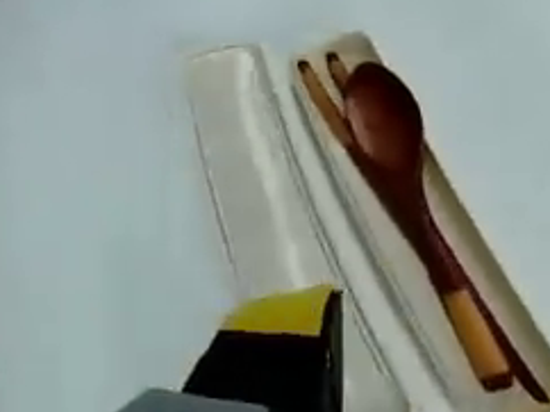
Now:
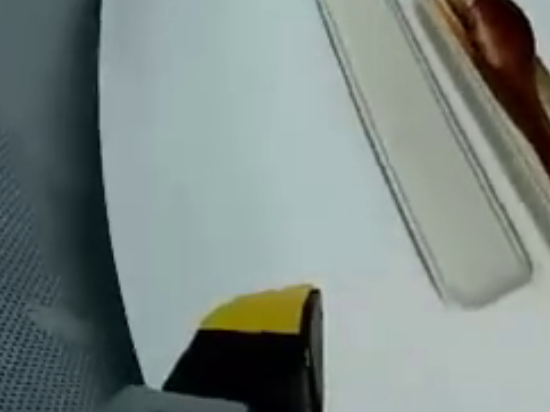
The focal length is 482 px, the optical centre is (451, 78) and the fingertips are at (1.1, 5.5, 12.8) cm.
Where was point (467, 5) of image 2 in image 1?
[345, 81]
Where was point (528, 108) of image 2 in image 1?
[412, 215]
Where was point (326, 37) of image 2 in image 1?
[189, 120]
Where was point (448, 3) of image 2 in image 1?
[330, 75]
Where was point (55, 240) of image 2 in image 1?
out of view
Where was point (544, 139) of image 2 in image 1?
[431, 255]
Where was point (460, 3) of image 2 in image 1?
[342, 75]
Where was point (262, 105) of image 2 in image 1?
[113, 206]
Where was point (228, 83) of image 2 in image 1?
[82, 176]
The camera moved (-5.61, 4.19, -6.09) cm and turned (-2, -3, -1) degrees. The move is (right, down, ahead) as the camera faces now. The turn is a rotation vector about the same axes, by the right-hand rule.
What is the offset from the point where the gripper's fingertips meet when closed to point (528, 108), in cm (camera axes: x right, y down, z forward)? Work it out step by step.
Same point in image 1: (412, 215)
Lens distortion: small
Corrected for the turn = (412, 215) rotated by (2, 3, 1) degrees = (435, 196)
Shift in x = 435 - 528 = -93 px
Pixels from centre = 435 - 451 = -16 px
Depth = (focal length * move right - pixels from centre * move ahead) / shift = (482 * (-5.61) - (-16) * (-6.09)) / (-93) = (-2704.02 - 97.44) / (-93) = -2801.46 / (-93) = 30.1 cm
Right of the camera = (x - centre x) * depth / focal length = (528 - 451) * 30.1 / 482 = 4.8 cm
Down from the camera = (y - centre y) * depth / focal length = (108 - 78) * 30.1 / 482 = 1.9 cm
From the fingertips = (right, down, depth) - fingertips = (4.8, 1.9, 30.1) - (1.1, 5.5, 12.8) = (3.7, -3.6, 17.3) cm
Between the fingers? no
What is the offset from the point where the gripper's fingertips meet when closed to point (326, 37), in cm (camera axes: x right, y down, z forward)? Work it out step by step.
Same point in image 1: (189, 120)
Lens distortion: too large to triangulate
Depth by eye ~ 31.5 cm
Right of the camera ~ -8.4 cm
Down from the camera ~ -2.8 cm
From the fingertips = (right, down, depth) - fingertips = (-8.4, -2.8, 31.5) - (1.1, 5.5, 12.8) = (-9.5, -8.3, 18.7) cm
Between the fingers? no
